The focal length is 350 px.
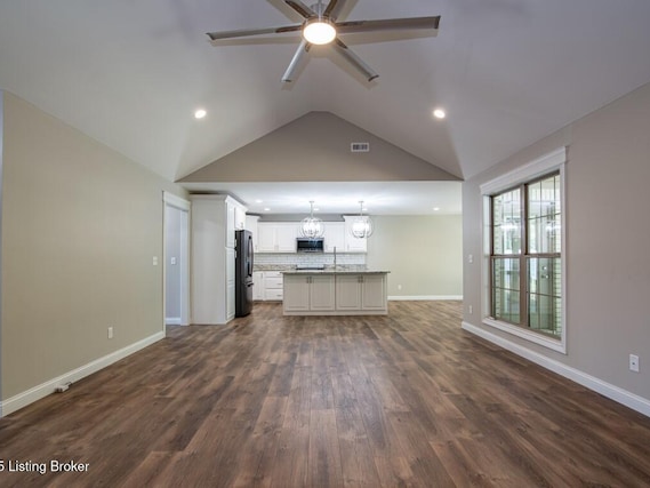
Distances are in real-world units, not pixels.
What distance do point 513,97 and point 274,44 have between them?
8.07 feet

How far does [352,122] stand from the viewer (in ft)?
18.0

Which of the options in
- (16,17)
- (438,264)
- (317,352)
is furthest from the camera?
(438,264)

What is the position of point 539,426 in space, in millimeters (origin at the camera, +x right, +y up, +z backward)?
(1464, -1245, -2356)

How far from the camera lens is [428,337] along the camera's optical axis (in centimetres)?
507

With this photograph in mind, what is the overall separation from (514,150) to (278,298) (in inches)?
259

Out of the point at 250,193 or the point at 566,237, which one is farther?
the point at 250,193

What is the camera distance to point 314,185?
585 centimetres

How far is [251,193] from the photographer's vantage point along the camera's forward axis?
655 cm

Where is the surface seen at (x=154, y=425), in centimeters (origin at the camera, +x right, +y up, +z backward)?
(-118, -126, -241)

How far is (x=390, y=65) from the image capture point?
3795mm

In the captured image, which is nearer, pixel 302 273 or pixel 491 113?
pixel 491 113

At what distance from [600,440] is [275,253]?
8.03 metres

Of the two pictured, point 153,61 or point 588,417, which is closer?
point 588,417

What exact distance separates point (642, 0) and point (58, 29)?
12.3 ft

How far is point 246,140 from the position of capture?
209 inches

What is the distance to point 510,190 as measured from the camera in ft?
15.2

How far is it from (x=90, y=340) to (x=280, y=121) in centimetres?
378

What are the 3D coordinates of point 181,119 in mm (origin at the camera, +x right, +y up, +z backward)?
(-1721, 1490, -4153)

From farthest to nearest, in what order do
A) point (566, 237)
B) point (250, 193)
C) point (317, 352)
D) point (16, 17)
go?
point (250, 193) → point (317, 352) → point (566, 237) → point (16, 17)

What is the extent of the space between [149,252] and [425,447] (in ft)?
13.5

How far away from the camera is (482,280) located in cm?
515

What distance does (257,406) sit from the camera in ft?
8.93
